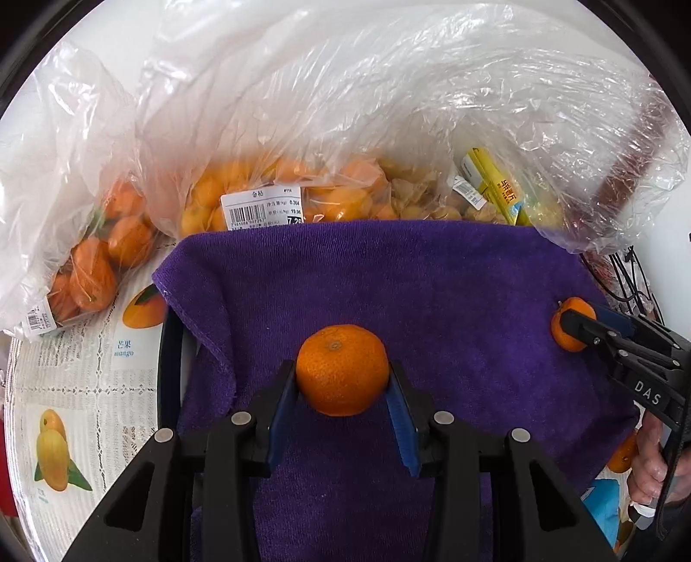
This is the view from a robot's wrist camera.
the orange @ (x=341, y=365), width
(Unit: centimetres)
around 3.8 centimetres
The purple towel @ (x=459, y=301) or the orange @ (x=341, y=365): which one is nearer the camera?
the orange
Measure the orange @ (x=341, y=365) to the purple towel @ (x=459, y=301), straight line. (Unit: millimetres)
around 114 millimetres
